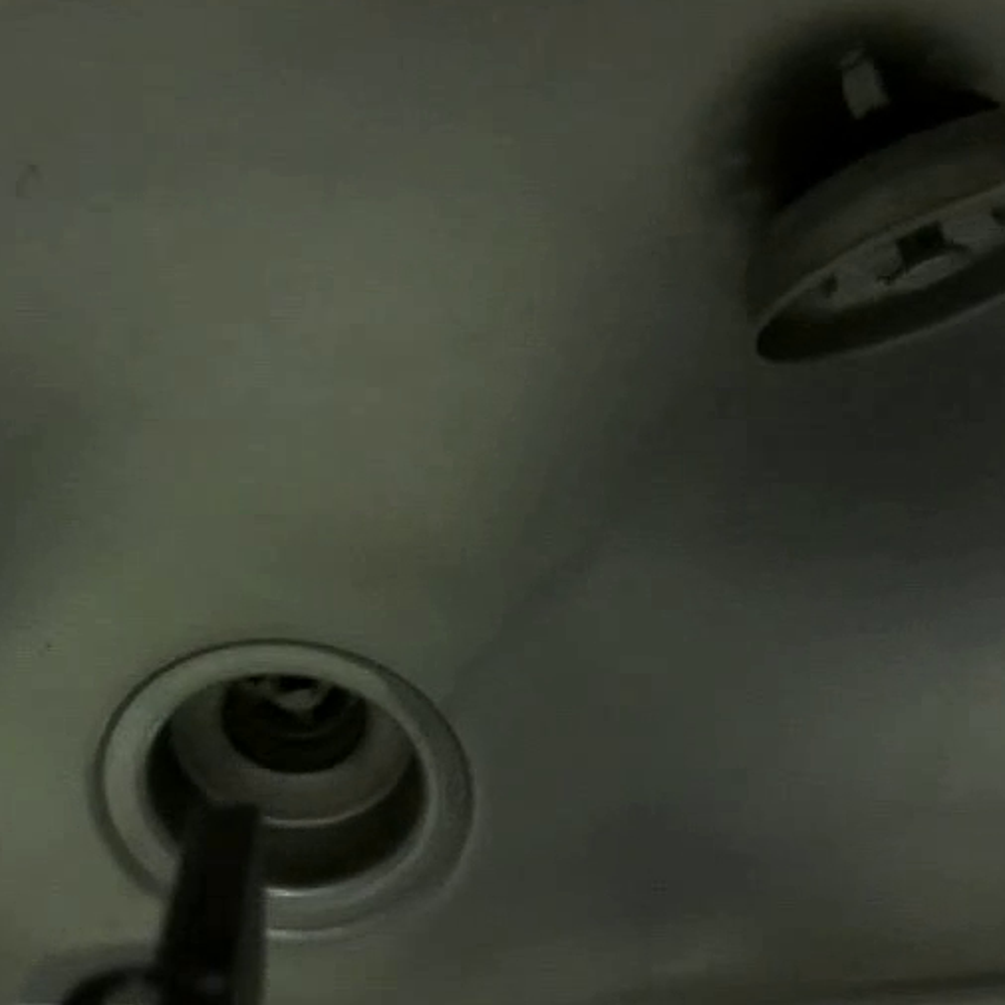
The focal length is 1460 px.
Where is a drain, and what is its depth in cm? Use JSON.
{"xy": [290, 731], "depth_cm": 44.3}
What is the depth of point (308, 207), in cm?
33.6
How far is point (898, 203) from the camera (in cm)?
29.8
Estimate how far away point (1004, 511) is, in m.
0.380
